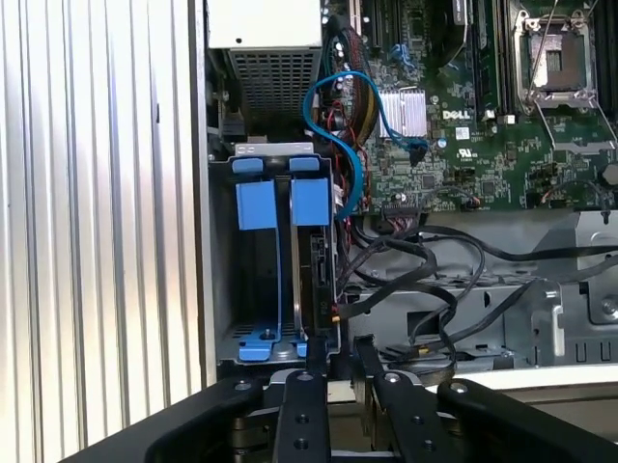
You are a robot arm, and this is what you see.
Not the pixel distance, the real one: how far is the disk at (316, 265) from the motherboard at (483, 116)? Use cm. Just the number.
24.4
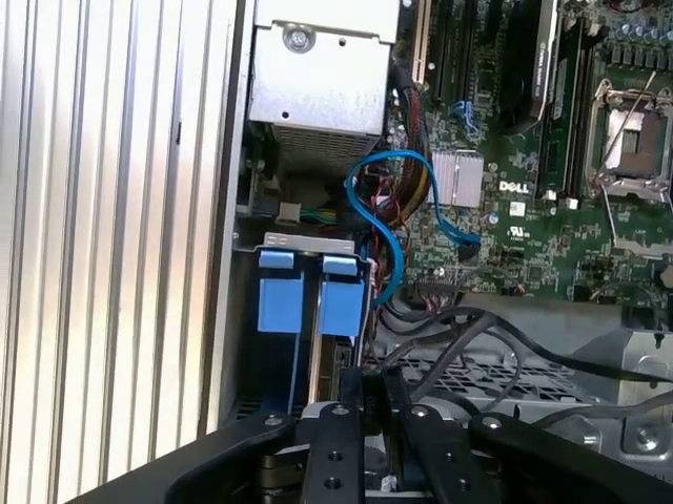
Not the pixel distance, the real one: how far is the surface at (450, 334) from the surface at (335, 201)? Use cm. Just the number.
15.1
